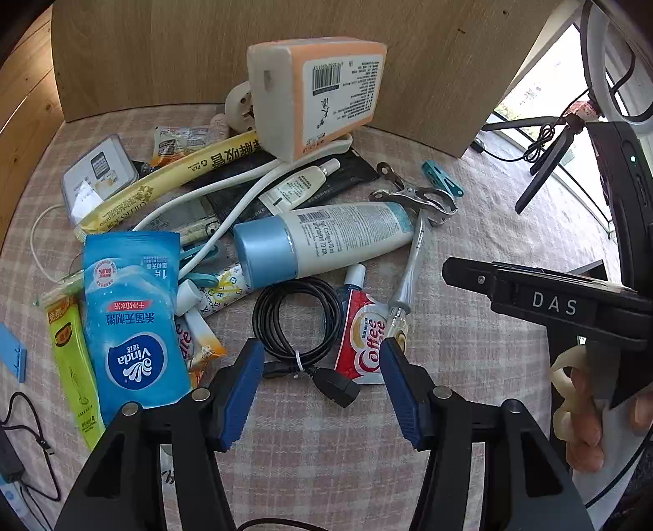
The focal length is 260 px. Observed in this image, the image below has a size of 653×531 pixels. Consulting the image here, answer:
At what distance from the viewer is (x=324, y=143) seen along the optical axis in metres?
0.182

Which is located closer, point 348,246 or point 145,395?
point 145,395

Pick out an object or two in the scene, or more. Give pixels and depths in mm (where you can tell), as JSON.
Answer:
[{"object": "checked cloth", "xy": [473, 227], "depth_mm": 248}, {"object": "wooden board", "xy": [169, 47]}]

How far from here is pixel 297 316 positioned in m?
0.175

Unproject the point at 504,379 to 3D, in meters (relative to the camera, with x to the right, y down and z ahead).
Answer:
(0.189, 0.117, 0.201)

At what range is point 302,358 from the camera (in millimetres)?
158

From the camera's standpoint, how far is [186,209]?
6.71 inches

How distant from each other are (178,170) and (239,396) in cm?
15.3

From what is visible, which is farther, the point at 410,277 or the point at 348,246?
the point at 410,277

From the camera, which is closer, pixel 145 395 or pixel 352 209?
pixel 145 395

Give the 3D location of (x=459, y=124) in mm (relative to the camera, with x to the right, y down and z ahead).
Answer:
(156, -166, 238)

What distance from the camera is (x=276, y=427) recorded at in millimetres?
146

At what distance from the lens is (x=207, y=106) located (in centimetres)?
21.7

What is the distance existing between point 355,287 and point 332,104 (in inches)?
5.21

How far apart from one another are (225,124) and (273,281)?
155mm

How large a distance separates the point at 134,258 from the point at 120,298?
2.4cm

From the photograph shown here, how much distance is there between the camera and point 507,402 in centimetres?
6.1

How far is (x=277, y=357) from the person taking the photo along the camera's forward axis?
0.523 ft
